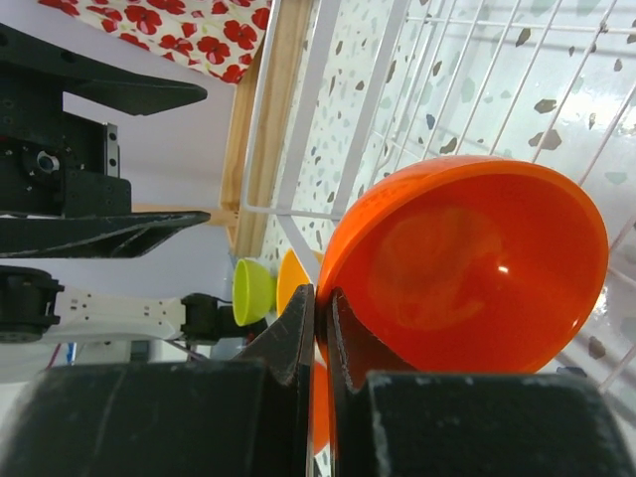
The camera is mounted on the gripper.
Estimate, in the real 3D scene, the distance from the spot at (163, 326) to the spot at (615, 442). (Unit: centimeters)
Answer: 68.6 cm
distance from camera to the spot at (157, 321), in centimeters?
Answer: 63.4 cm
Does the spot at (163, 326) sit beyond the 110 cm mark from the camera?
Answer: no
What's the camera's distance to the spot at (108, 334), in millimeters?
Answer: 596 mm
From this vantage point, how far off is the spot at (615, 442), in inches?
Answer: 1.2 in
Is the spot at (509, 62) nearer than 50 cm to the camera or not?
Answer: yes
